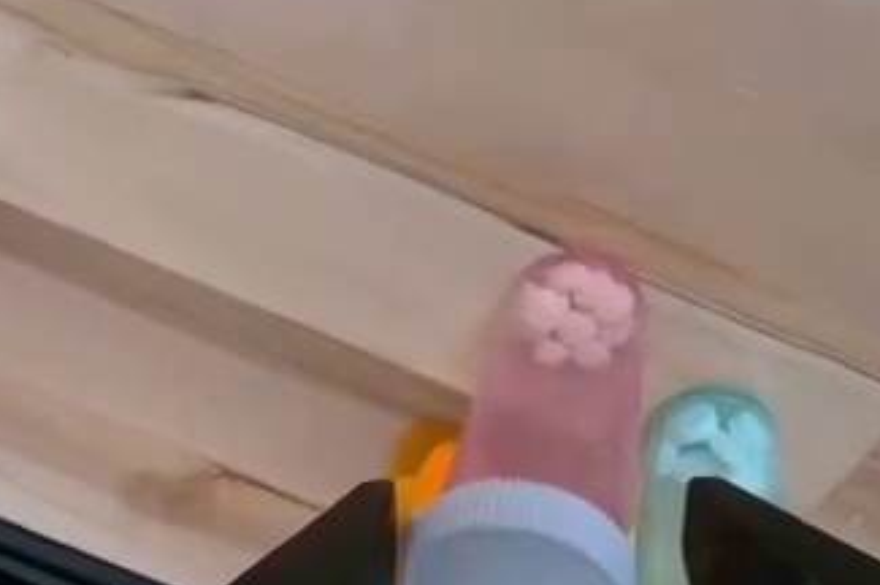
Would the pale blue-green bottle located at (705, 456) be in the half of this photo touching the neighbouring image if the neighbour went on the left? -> no
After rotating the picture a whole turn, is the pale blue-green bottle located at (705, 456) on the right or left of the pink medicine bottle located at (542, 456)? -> right
